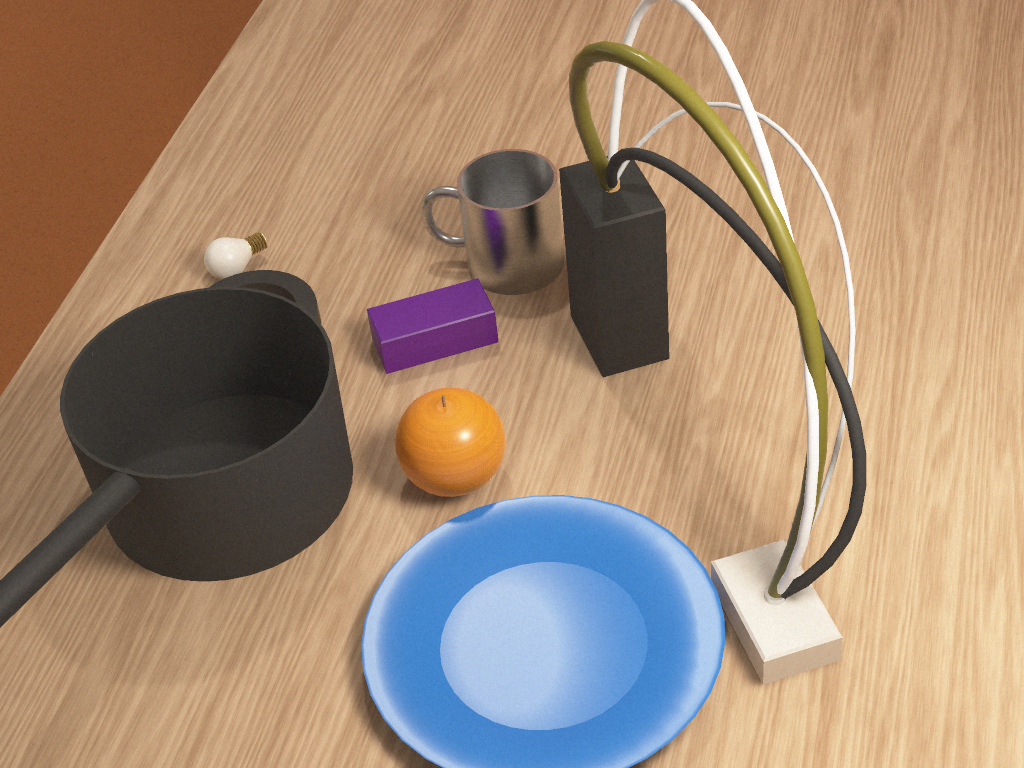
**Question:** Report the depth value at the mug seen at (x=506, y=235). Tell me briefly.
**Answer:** Its depth is about 5ft.

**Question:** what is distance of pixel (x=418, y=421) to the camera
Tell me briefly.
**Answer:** Close to 4ft.

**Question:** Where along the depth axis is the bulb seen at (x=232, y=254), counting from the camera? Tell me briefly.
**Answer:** It's 5ft away.

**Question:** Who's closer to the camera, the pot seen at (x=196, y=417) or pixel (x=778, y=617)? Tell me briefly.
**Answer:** Pixel (x=778, y=617) is nearer the lens.

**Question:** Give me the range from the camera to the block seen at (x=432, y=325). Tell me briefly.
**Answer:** 4ft from the camera.

